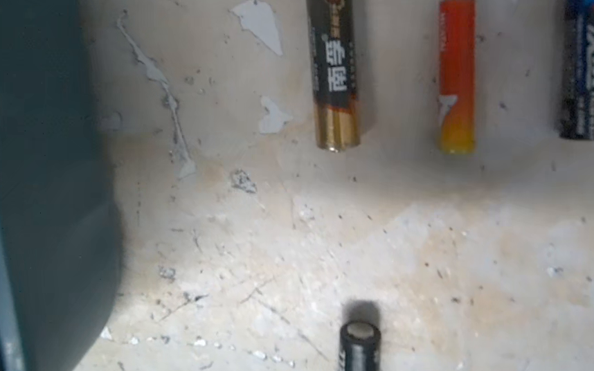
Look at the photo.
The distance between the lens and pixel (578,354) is 16 cm.
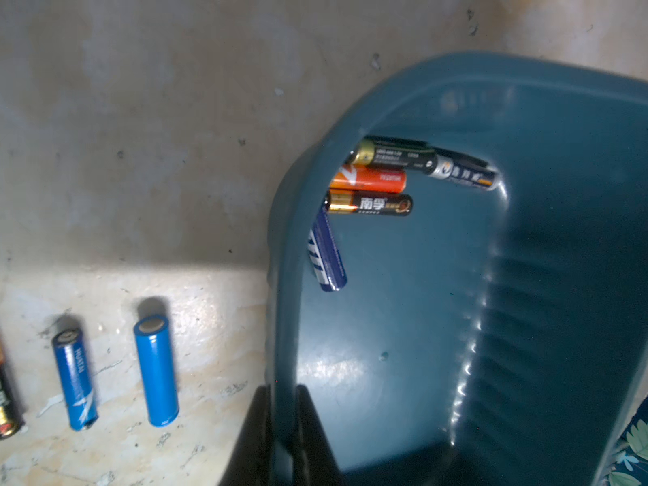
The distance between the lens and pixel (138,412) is 12 cm.
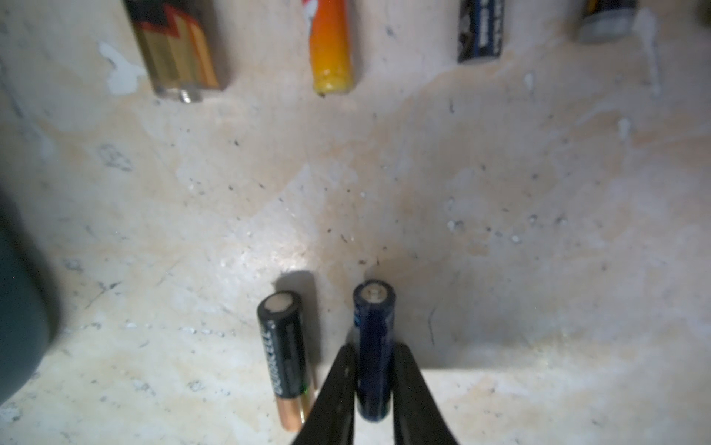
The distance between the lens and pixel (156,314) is 9 cm.
